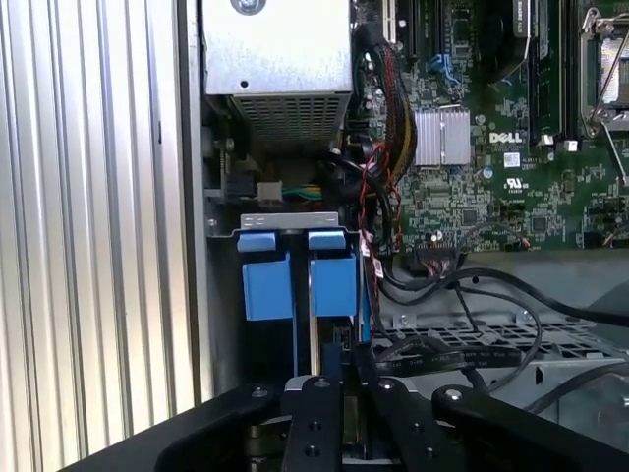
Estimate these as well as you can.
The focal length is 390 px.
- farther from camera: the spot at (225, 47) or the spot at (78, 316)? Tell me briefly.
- The spot at (78, 316), I'd say.
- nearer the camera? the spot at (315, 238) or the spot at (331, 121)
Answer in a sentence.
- That's the spot at (315, 238).
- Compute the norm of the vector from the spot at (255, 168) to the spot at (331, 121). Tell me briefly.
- 5.1 cm or so.
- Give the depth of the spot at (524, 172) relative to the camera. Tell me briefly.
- 32.1 cm, roughly.
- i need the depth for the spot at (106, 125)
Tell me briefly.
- 32.2 cm or so.
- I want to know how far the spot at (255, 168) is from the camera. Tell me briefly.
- Approximately 22.5 cm.
